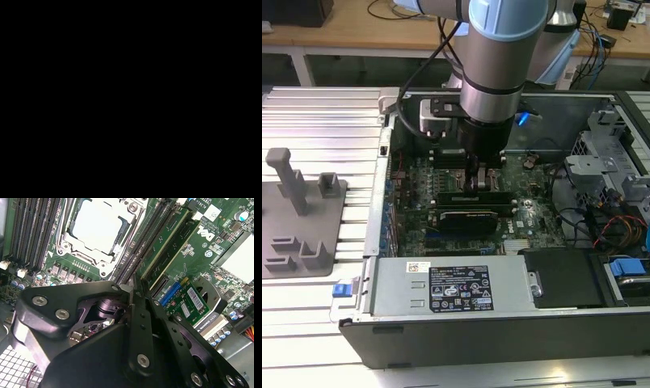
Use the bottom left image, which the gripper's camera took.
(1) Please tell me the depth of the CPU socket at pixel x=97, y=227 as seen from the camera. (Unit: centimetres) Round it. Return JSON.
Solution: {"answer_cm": 16}
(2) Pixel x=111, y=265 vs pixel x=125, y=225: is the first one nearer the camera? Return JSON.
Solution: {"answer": false}
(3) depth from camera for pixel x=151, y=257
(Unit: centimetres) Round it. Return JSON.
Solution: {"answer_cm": 17}
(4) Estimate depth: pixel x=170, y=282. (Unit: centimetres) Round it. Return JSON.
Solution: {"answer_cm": 20}
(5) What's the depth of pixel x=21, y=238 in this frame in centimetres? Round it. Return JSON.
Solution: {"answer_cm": 18}
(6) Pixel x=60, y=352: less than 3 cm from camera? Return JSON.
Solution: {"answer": false}
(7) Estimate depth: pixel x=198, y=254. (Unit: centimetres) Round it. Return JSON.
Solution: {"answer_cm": 18}
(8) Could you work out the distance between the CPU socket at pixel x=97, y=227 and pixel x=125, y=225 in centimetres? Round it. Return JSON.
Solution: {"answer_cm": 3}
